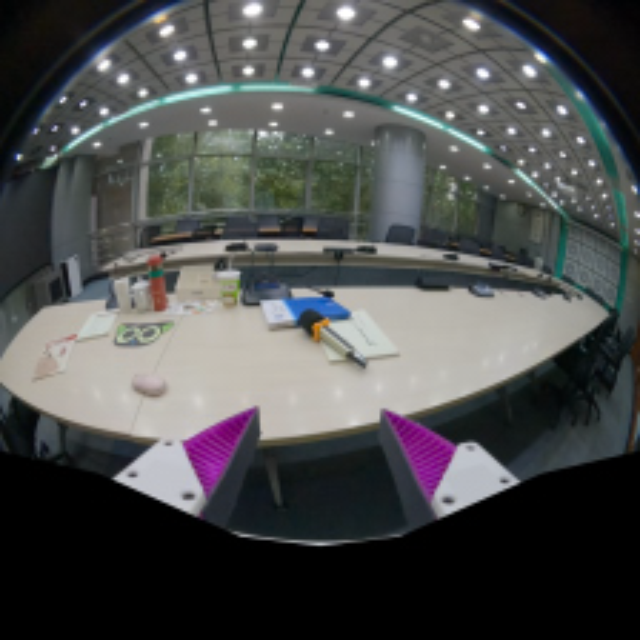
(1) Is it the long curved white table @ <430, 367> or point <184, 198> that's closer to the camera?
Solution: the long curved white table @ <430, 367>
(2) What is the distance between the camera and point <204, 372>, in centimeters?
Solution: approximately 56.1 centimeters
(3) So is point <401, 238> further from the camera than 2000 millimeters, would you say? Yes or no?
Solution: yes
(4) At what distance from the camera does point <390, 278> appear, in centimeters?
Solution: approximately 289.8 centimeters
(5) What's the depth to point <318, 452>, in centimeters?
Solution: approximately 120.3 centimeters
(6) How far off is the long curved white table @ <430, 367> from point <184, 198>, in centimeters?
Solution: approximately 563.4 centimeters
